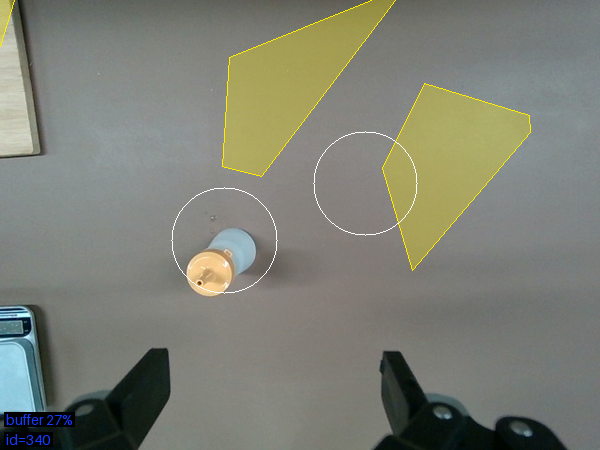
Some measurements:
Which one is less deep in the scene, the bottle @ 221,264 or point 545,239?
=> The bottle @ 221,264
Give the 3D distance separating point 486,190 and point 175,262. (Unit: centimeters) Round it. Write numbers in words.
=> Fifty centimetres
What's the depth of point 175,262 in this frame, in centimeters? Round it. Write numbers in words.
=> Fifty-eight centimetres
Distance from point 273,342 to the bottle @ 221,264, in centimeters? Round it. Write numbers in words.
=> Twenty-three centimetres
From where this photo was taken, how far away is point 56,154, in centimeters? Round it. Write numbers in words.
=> Fifty-six centimetres
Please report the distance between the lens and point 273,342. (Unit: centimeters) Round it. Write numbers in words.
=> Fifty-nine centimetres
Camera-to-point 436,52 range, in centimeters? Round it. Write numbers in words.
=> Fifty-three centimetres
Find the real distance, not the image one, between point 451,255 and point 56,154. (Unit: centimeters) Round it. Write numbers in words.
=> Sixty-four centimetres
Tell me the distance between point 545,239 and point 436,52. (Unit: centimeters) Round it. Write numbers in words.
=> Thirty-three centimetres
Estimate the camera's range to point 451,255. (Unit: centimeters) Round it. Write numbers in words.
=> Fifty-seven centimetres
